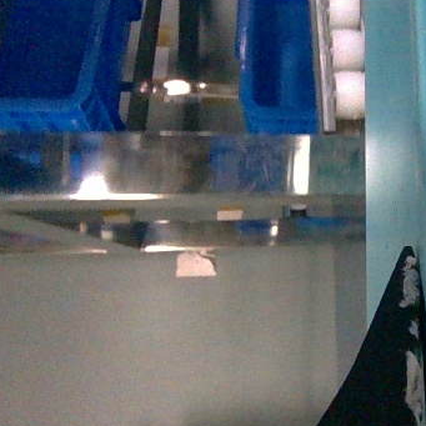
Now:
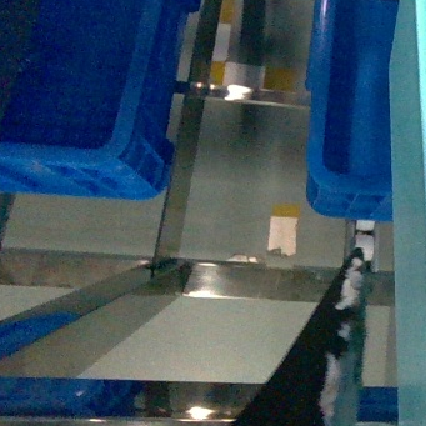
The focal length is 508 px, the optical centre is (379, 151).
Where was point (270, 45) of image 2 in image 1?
[205, 63]
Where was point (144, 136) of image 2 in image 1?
[101, 100]
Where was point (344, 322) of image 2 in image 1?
on the gripper
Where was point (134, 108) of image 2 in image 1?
[93, 69]
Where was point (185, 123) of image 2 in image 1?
[133, 108]
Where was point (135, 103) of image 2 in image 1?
[93, 65]
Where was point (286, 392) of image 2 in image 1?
on the gripper
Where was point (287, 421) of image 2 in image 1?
on the gripper
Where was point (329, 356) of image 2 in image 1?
on the gripper
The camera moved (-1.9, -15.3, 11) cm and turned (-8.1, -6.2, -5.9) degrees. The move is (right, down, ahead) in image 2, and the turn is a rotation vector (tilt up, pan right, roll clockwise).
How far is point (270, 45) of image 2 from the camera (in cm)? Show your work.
In image 1: (205, 63)
Lens distortion: small
Without the rotation = (205, 63) rotated by (8.1, 6.2, 5.9) degrees = (273, -24)
Disparity in y = -24 - 45 = -69 px
Pixels from centre = -24 - 151 = -175 px
Depth = (focal length · move down - pixels from centre · move ahead) / disparity = (508 · (-15.3) - (-175) · 11) / (-69) = (-7772.4 - (-1925)) / (-69) = -5847.4 / (-69) = 84.7 cm
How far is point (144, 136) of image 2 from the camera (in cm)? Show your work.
In image 1: (101, 100)
Lens distortion: small
Without the rotation = (101, 100) rotated by (8.1, 6.2, 5.9) degrees = (172, 5)
Disparity in y = 5 - 136 = -131 px
Pixels from centre = 5 - 151 = -146 px
Depth = (focal length · move down - pixels from centre · move ahead) / disparity = (508 · (-15.3) - (-146) · 11) / (-131) = (-7772.4 - (-1606)) / (-131) = -6166.4 / (-131) = 47.1 cm
